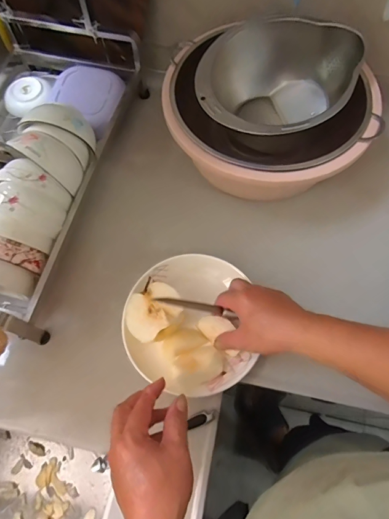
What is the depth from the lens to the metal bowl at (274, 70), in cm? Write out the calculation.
Opposite edges: (195, 76), (359, 76)
True span parallel to the image plane ~ 27.1 cm
Apparent span = 359 - 195 = 164 px
Focal length ~ 350 px
Distance from the camera = focal length * true span / apparent span = 350 * 27.1 / 164 = 57.8 cm
